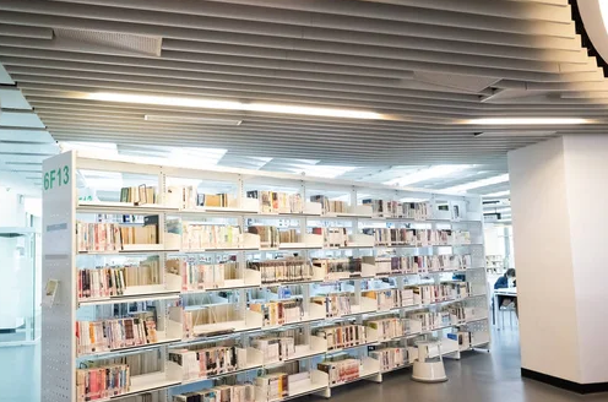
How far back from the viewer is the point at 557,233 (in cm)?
690

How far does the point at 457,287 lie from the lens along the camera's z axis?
9044 mm

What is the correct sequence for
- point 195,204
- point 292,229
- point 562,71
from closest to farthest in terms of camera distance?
point 562,71 → point 195,204 → point 292,229

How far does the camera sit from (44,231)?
503cm

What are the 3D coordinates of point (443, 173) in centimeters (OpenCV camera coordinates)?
(286, -57, 1079)

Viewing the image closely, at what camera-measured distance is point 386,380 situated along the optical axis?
738 centimetres

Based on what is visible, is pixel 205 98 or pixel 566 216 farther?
pixel 566 216

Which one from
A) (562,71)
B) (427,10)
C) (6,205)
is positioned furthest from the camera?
(6,205)

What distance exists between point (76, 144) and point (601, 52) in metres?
7.14

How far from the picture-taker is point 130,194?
16.4ft

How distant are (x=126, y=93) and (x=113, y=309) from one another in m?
2.84

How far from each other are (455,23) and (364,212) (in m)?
4.29

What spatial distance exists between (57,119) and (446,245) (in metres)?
6.40

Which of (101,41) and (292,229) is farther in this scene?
(292,229)

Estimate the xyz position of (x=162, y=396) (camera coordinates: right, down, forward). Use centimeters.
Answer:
(-145, 200, 521)

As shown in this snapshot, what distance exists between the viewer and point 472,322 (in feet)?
30.4

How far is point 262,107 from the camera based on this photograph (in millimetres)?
5114

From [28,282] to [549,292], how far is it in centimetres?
1033

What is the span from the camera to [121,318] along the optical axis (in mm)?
4890

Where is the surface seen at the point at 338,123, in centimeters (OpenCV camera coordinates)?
(38, -86, 578)

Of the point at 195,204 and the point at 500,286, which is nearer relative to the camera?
the point at 195,204

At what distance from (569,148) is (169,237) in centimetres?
515

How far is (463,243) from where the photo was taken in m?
9.23
